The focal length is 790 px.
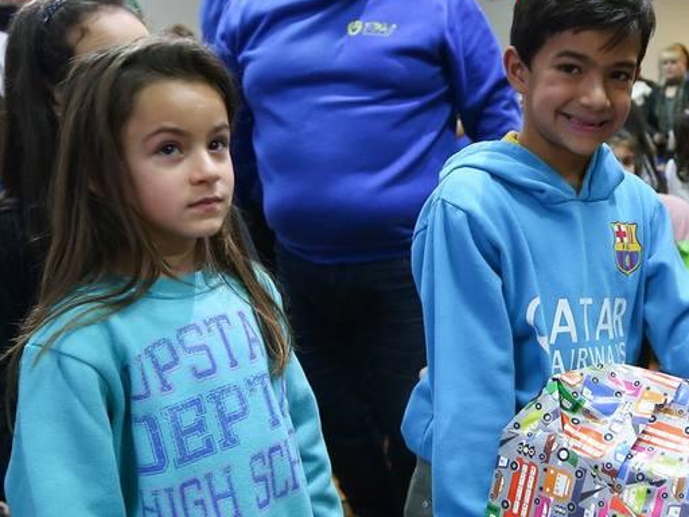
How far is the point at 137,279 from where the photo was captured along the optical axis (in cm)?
122

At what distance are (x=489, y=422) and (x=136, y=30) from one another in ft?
3.00

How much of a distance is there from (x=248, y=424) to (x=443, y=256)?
0.38 metres

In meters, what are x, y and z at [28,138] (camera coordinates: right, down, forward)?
(-0.48, -0.19, 1.43)

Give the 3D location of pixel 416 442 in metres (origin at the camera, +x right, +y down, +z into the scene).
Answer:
(0.13, 0.30, 1.30)

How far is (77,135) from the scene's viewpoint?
1232 millimetres

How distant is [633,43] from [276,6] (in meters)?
1.25

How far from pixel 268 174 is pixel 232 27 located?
17.3 inches

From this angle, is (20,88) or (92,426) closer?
(92,426)

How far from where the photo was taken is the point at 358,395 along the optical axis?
2428 millimetres

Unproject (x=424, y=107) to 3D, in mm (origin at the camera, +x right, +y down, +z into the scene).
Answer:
(224, -399, 2092)

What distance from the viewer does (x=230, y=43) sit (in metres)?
2.36

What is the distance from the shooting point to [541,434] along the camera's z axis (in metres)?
0.89

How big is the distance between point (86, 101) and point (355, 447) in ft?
4.93

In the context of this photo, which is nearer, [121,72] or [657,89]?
[121,72]

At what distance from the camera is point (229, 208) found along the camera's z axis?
1.31 metres

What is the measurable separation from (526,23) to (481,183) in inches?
10.5

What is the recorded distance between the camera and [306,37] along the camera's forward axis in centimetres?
214

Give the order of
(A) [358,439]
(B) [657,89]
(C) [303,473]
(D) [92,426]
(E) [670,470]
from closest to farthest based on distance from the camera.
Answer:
(E) [670,470], (D) [92,426], (C) [303,473], (A) [358,439], (B) [657,89]

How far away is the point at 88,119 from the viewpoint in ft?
4.01

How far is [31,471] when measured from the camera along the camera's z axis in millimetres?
1127

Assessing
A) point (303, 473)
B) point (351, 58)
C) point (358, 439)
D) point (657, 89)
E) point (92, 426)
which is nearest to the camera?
point (92, 426)
